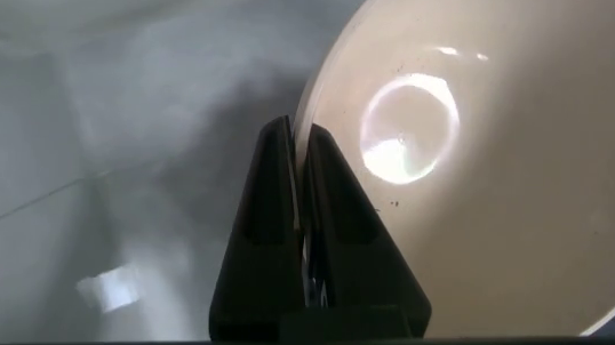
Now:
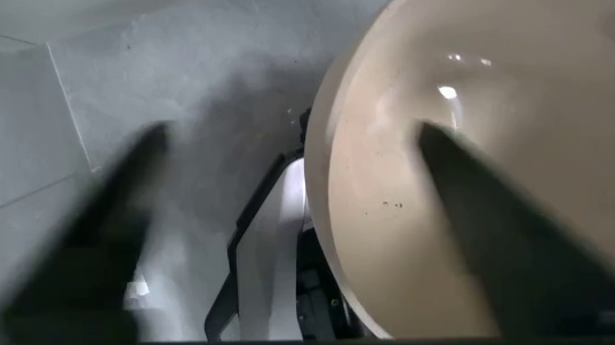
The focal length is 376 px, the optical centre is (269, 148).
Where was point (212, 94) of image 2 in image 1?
[219, 101]
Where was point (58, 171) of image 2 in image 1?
[65, 175]
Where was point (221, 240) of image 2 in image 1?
[221, 247]
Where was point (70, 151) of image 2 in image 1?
[75, 155]
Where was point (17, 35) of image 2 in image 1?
[34, 38]
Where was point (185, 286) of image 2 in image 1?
[187, 293]
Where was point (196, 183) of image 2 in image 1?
[200, 190]
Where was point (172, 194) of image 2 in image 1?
[176, 201]
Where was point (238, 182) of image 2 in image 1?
[243, 189]
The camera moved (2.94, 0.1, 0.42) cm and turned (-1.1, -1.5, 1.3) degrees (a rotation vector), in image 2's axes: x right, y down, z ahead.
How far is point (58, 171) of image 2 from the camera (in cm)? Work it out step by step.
Same point in image 1: (65, 175)
Lens distortion: small
Without the rotation = (65, 175) rotated by (1.1, 1.5, -1.3) degrees = (78, 172)
Shift in x = 78 - 58 = 20 px
Pixels from centre = 78 - 269 = -191 px
Depth = (focal length * move right - pixels from centre * move ahead) / shift = (376 * 2.94 - (-191) * 0.42) / 20 = (1105.44 - (-80.22)) / 20 = 1185.66 / 20 = 59.3 cm
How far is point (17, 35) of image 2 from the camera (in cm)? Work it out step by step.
Same point in image 1: (34, 38)
Lens distortion: small
Without the rotation = (34, 38) rotated by (1.1, 1.5, -1.3) degrees = (44, 37)
Shift in x = 44 - 17 = 27 px
Pixels from centre = 44 - 269 = -225 px
Depth = (focal length * move right - pixels from centre * move ahead) / shift = (376 * 2.94 - (-225) * 0.42) / 27 = (1105.44 - (-94.5)) / 27 = 1199.94 / 27 = 44.4 cm
